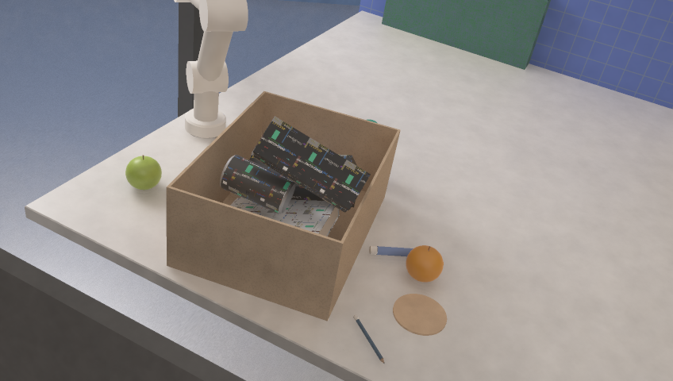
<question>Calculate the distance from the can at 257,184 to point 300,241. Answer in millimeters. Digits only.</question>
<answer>163</answer>
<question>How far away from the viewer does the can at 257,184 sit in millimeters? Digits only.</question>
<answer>1107</answer>
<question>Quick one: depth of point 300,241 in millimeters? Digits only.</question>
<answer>997</answer>
